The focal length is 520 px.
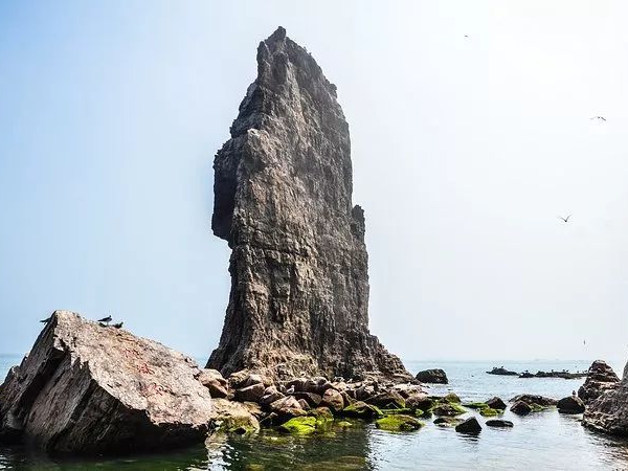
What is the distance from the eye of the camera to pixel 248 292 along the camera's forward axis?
47.4m

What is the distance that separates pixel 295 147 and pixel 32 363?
43.4 metres

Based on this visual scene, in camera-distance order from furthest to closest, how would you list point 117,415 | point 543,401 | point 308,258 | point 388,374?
point 388,374 → point 308,258 → point 543,401 → point 117,415

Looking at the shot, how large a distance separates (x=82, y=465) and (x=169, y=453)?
330 cm

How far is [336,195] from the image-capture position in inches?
2617

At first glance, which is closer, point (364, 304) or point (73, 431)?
point (73, 431)

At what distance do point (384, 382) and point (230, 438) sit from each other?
36232mm

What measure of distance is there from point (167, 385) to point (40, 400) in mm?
4711

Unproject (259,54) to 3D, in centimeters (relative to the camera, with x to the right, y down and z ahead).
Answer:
(-636, -2088, 5968)

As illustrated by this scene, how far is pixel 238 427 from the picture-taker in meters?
25.1

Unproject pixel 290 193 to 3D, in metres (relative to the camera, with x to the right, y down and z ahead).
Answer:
(-2.55, -4.58, 55.69)

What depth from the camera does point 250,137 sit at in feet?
170

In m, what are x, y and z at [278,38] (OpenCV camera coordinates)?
(-4.43, -24.89, 65.14)

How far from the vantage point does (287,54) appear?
208ft

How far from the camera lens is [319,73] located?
2737 inches

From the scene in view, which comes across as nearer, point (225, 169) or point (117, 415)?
point (117, 415)

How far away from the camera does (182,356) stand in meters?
24.9

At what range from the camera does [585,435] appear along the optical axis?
27.6 meters

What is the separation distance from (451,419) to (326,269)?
29782 millimetres

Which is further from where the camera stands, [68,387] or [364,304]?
[364,304]

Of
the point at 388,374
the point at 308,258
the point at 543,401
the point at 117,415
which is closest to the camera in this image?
the point at 117,415

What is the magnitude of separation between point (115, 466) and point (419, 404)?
26.2 meters

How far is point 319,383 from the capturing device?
112 feet
